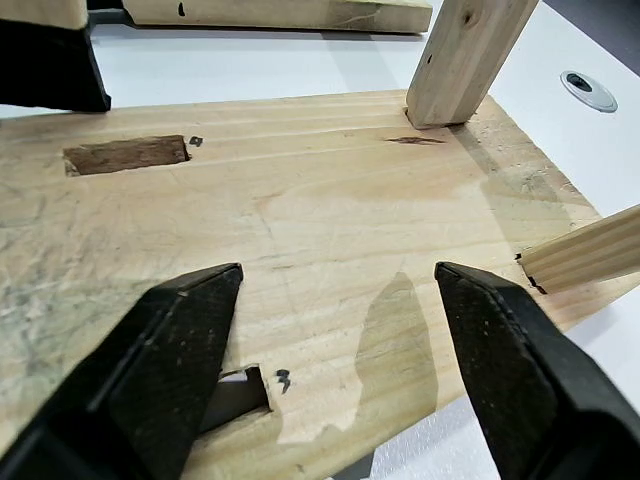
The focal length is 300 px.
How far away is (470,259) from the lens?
128mm

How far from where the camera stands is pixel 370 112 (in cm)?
16.5

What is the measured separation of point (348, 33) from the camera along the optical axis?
0.259m

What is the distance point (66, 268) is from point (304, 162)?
0.095 metres

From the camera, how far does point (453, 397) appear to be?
98mm

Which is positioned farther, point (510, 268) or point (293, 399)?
point (510, 268)

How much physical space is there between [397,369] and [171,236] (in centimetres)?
9.1

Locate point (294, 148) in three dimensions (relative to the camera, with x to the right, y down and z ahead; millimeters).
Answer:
(-17, -49, 140)

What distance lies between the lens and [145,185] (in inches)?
4.57

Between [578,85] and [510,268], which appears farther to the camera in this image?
[578,85]

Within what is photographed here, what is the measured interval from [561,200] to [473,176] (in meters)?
0.052

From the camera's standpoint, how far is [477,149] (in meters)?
0.173

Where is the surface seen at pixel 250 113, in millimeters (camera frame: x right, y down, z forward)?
(-39, -69, 148)

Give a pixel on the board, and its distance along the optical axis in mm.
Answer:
[330, 229], 122 mm

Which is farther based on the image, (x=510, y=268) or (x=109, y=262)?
(x=510, y=268)

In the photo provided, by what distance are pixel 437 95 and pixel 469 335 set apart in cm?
13.5

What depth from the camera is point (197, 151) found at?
5.09 inches

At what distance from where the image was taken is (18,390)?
0.260 feet
